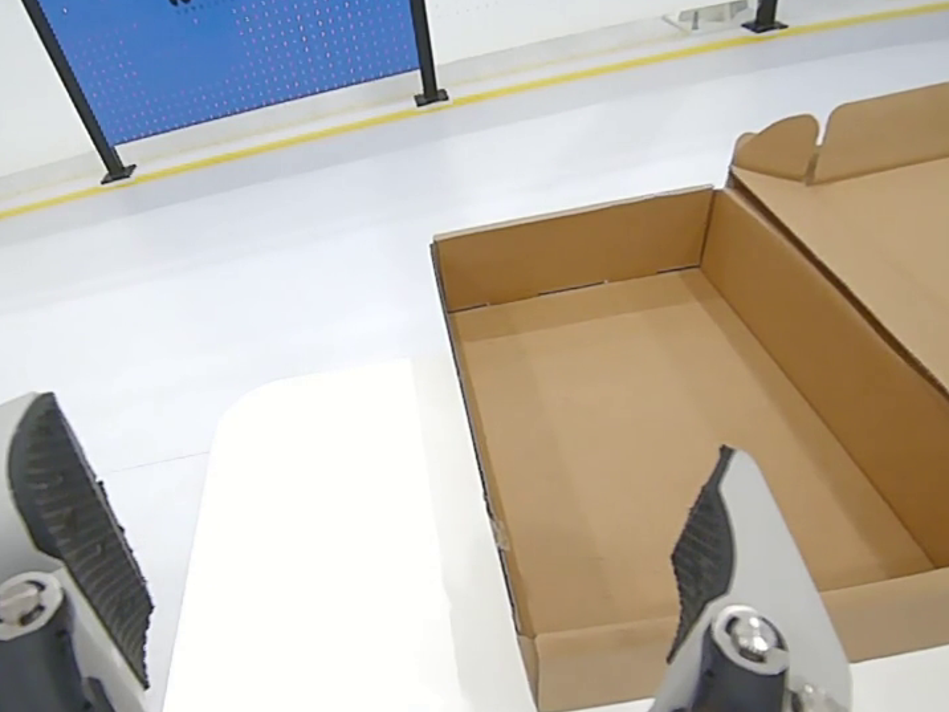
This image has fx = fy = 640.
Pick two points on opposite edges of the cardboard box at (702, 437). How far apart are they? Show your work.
Physical span ~ 22.2 cm
Endpoints: (484, 480), (940, 392)
Span in pixels = sqrt((940 - 484)**2 + (480 - 392)**2) = 464 px
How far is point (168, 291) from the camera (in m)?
1.96
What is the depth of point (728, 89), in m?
2.21
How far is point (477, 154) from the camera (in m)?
2.21
